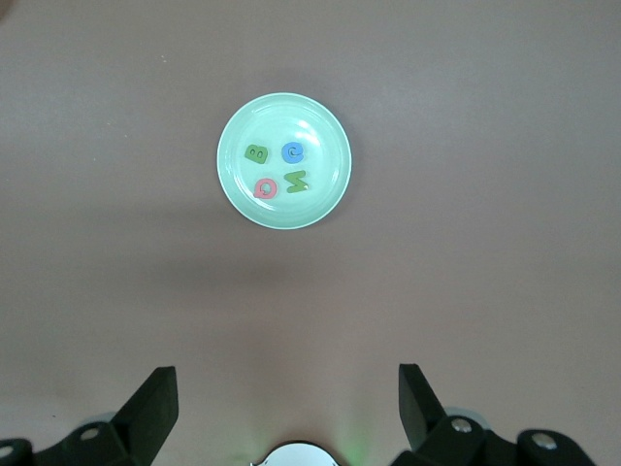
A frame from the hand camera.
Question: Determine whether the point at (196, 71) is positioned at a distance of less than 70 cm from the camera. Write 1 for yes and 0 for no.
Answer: 1

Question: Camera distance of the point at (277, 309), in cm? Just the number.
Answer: 62.8

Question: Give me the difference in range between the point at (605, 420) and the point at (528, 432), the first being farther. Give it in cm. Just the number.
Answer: 55.5

